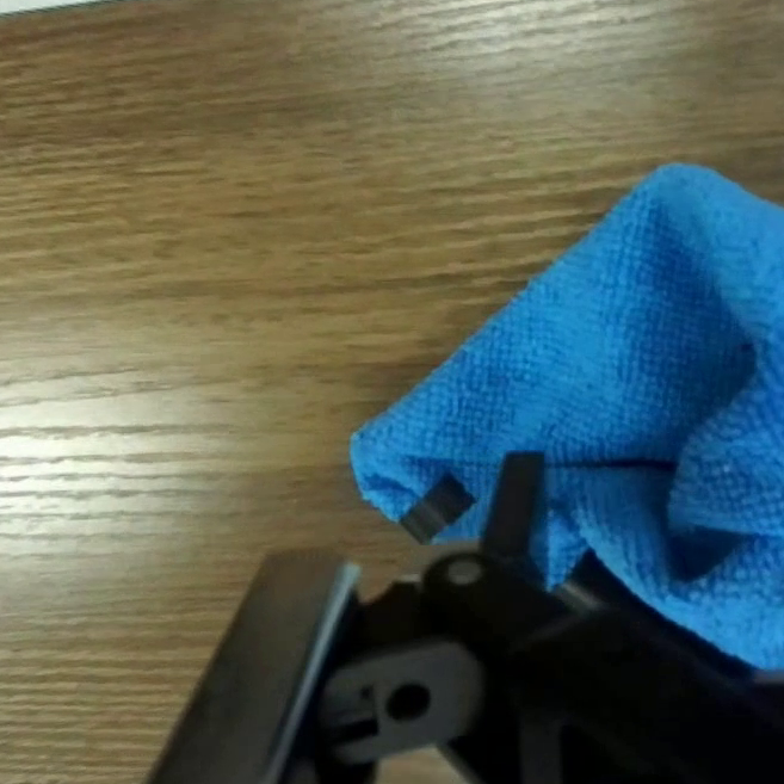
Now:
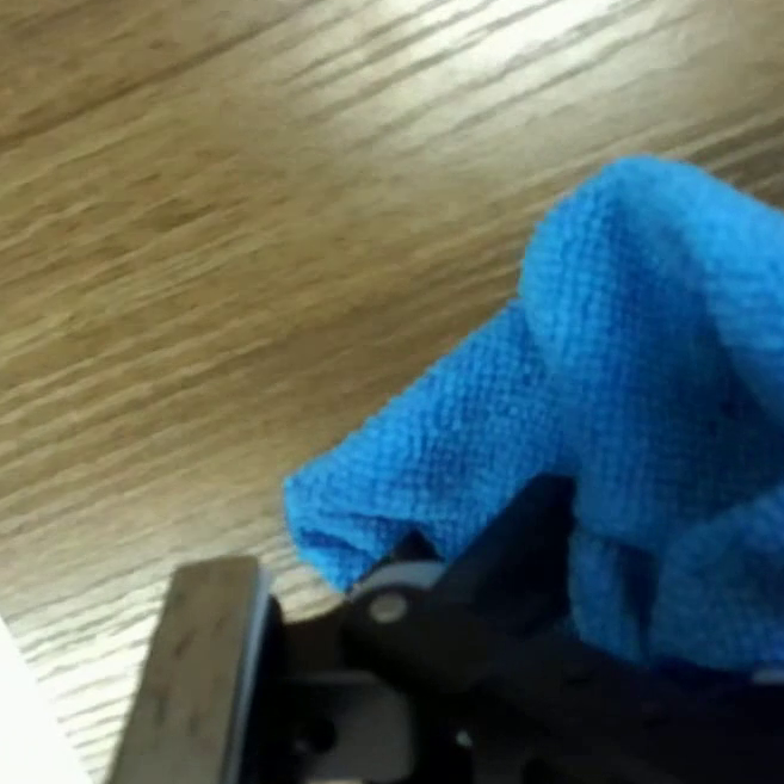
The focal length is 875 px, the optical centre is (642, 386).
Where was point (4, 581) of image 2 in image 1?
out of view
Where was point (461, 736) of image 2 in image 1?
on the gripper
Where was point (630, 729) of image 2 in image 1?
on the gripper
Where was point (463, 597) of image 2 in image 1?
on the gripper
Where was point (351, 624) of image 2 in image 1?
on the gripper
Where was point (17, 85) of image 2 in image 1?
out of view
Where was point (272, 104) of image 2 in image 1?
out of view
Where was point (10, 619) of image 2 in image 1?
out of view
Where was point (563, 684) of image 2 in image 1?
on the gripper
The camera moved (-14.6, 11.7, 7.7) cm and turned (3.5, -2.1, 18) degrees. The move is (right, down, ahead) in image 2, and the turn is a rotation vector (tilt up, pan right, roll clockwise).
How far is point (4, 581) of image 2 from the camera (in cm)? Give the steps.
Match in image 1: out of view, so can't triangulate
Depth ≈ 17.3 cm
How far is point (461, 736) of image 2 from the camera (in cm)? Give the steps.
Match in image 1: it moves with the camera, so can't triangulate
Depth ≈ 10.1 cm
